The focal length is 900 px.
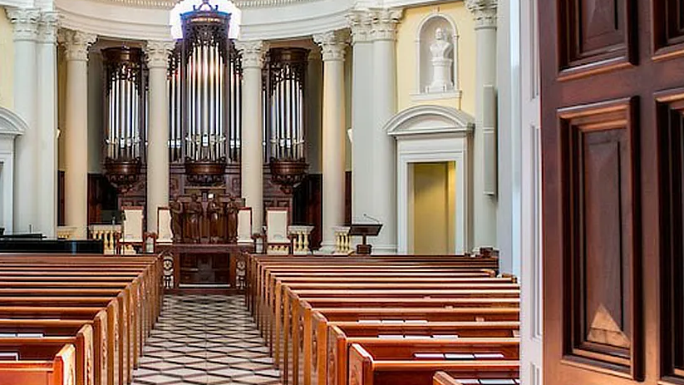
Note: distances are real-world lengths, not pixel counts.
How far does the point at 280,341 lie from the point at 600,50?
5.47m

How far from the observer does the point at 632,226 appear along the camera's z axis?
2.30m

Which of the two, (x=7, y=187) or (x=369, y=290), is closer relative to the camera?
(x=369, y=290)

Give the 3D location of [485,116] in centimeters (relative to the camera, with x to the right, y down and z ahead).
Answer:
(223, -121, 1486)

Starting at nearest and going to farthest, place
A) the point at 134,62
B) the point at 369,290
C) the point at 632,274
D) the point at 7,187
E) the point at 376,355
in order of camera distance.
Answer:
the point at 632,274, the point at 376,355, the point at 369,290, the point at 7,187, the point at 134,62

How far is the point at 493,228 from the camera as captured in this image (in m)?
14.9

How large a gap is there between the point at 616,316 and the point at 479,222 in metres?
12.7

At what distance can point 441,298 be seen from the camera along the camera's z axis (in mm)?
6536

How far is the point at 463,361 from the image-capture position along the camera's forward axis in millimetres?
4211

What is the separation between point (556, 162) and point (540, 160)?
13 centimetres

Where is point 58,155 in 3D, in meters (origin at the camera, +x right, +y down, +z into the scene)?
(-5.72, -0.73, 17.51)

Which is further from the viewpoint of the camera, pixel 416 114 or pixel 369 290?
pixel 416 114

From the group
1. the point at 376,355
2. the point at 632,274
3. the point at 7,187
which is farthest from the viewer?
the point at 7,187

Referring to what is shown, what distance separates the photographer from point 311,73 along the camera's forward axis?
809 inches

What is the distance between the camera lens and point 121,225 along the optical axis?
17110mm

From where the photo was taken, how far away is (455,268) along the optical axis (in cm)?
1059

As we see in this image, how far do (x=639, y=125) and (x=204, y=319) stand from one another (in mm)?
9439

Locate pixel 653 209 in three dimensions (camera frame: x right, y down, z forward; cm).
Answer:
(72, 4, 226)

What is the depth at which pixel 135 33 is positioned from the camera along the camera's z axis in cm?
1819

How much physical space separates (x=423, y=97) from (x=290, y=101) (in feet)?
11.8

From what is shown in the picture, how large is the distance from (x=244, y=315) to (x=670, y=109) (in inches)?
391

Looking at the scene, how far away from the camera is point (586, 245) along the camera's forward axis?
8.25 ft

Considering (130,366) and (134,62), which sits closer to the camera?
(130,366)
